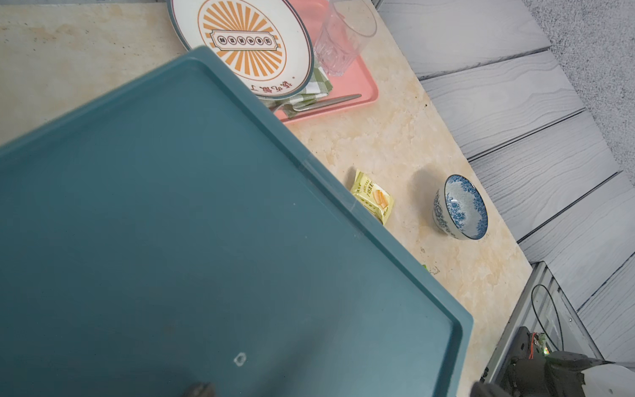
What depth would a depth sensor at the camera report for the surface at x=392, y=52? A rough figure will do.
653mm
What is the true 3D distance from the surface at x=494, y=319 to the surface at x=622, y=228? A rough figure will do.
339mm
How far is the surface at x=622, y=228 from me, looking through this camera? A rough figure will do.
546mm
At what distance from the camera does the surface at x=463, y=182 appear? A rough figure will do.
519mm
The surface at x=414, y=22 vs the surface at x=376, y=104: is the first one farther from the camera? (yes/no)
yes
Please give distance of the surface at x=463, y=182 from the surface at x=414, y=22. A rough figure will do.
387mm
distance from camera to the surface at x=494, y=319? A rough figure will do.
497mm
How far from the camera would you say the surface at x=522, y=293 is? A rough figure will do.
567mm
